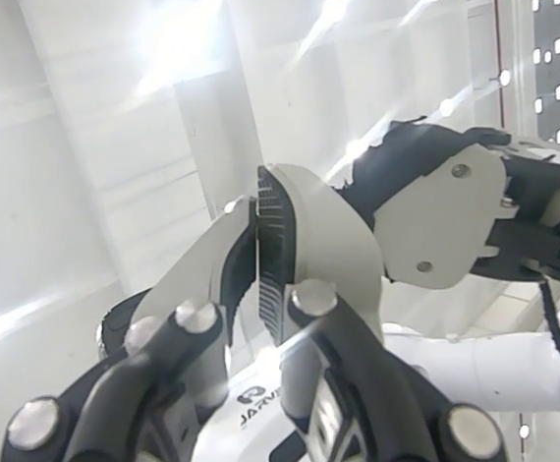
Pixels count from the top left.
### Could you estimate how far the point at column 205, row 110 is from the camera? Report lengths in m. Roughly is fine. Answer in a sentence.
The z-distance from the camera to the point at column 205, row 110 is 3.1 m.

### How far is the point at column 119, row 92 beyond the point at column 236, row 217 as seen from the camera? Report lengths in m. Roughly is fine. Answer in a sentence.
From the camera, the point at column 119, row 92 is more distant than the point at column 236, row 217 by 2.3 m.

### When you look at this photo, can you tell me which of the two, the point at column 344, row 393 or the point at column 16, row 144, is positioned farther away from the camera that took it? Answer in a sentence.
Out of the point at column 344, row 393 and the point at column 16, row 144, the one further from the camera is the point at column 16, row 144.

